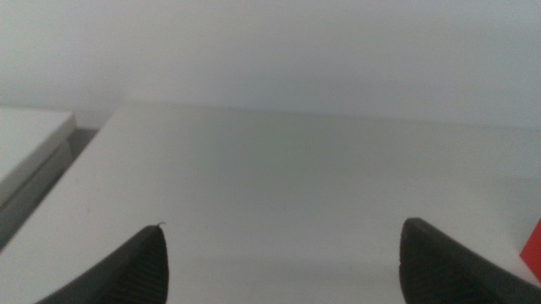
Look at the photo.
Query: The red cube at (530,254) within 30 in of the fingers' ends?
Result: Yes
